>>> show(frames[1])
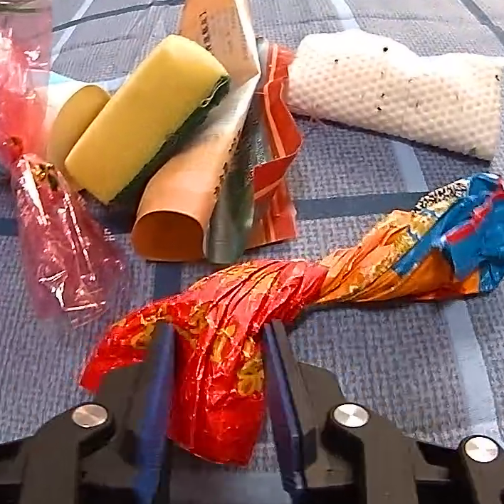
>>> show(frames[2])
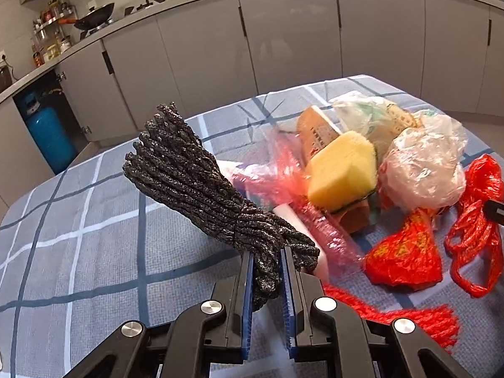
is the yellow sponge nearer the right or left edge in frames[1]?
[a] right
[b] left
[b] left
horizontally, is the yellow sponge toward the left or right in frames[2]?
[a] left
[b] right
[b] right
